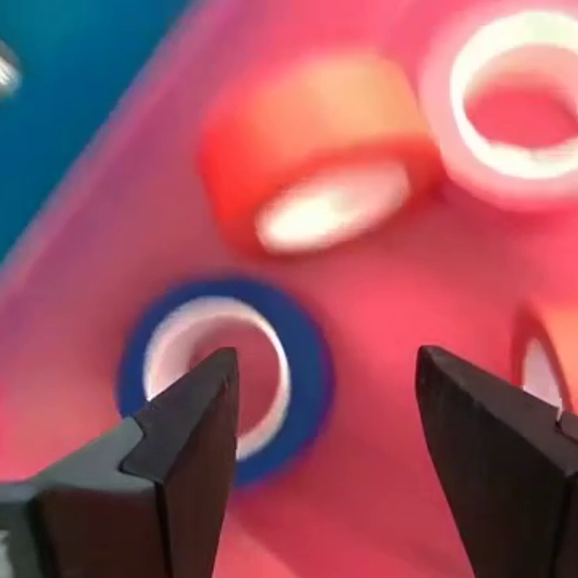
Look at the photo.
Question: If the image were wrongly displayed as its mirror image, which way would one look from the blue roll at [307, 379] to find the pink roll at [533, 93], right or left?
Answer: left

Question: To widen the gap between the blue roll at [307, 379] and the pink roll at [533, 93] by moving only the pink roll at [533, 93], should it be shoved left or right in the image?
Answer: right

